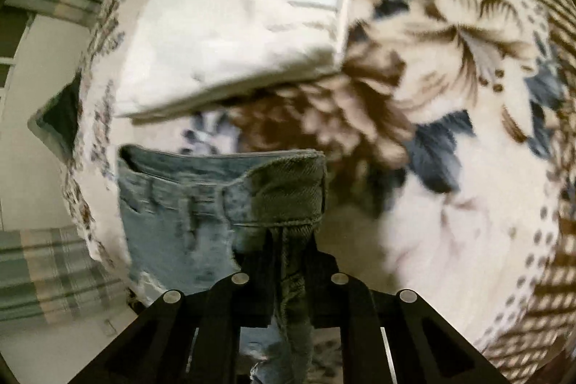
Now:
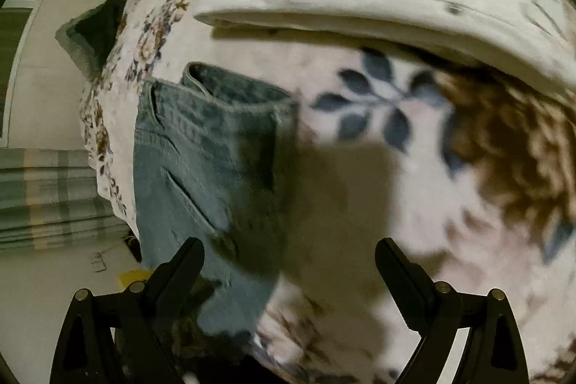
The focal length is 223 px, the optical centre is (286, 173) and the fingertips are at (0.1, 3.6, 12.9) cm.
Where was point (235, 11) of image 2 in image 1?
[128, 113]
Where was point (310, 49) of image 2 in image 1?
[171, 122]
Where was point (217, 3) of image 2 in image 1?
[121, 110]
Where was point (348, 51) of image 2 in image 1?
[185, 118]
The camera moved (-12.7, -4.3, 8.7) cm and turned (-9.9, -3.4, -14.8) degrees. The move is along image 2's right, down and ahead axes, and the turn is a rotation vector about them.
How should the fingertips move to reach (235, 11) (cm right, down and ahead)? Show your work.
Match in image 1: (128, 113)
Lens distortion: too large to triangulate
Depth by eye ≈ 13.6 cm
Right of the camera ≈ -4.0 cm
Down from the camera ≈ -12.7 cm
From the fingertips = (right, down, depth) − fingertips = (-4.0, -12.7, 13.6) − (0.1, 3.6, 12.9) = (-4.1, -16.3, 0.7) cm
Between the fingers? no
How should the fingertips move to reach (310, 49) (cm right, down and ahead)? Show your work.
Match in image 1: (171, 122)
Lens distortion: too large to triangulate
Depth by eye ≈ 15.9 cm
Right of the camera ≈ 1.9 cm
Down from the camera ≈ -10.0 cm
From the fingertips = (right, down, depth) − fingertips = (1.9, -10.0, 15.9) − (0.1, 3.6, 12.9) = (1.8, -13.6, 3.0) cm
Between the fingers? no
